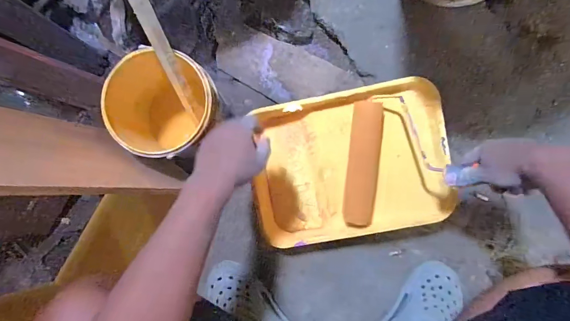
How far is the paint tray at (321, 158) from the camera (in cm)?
66.1
